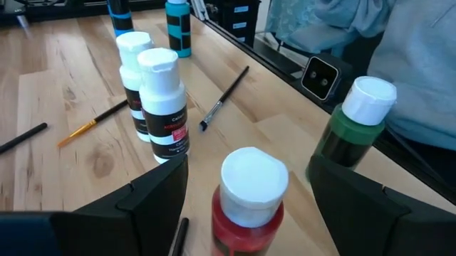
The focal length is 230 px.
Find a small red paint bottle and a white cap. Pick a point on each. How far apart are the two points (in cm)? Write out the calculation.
Small red paint bottle: at (247, 205), depth ≈ 8.3 cm
White cap: at (369, 102), depth ≈ 13.9 cm
Offset in the image plane ≈ 9.0 cm
Depth offset = 13.9 − 8.3 = 5.6 cm
Total distance = √(offset in the image plane² + depth offset²) = √(9.0² + 5.6²) = 10.6 cm
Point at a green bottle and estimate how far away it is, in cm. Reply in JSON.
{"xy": [355, 126], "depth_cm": 15.1}
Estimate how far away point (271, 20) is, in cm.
235.5
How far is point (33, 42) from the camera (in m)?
0.373
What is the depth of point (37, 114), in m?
0.250
